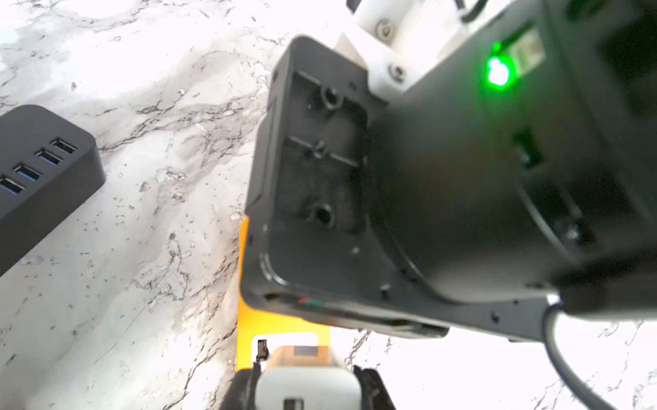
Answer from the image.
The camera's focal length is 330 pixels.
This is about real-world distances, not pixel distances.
- est. distance the spot at (231, 171) to the spot at (247, 351): 0.11 meters
- the spot at (247, 351) distance to camera: 0.16 meters
- the spot at (231, 171) distance from viewpoint: 0.22 meters
- distant one of the spot at (204, 321), the spot at (172, 95): The spot at (172, 95)
- Distance (the spot at (62, 153), the spot at (204, 321)): 0.12 meters
- measured depth of the spot at (155, 239): 0.20 meters
